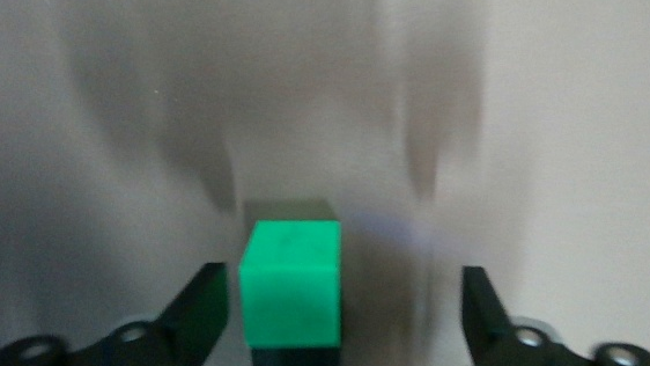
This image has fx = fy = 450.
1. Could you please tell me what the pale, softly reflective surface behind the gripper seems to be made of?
Possibly metal or glossy plastic
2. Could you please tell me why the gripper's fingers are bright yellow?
They aren't yellow; they're black.
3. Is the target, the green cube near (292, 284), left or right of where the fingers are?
left
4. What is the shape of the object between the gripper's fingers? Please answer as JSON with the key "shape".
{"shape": "cube"}
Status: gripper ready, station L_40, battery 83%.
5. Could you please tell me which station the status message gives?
L_40
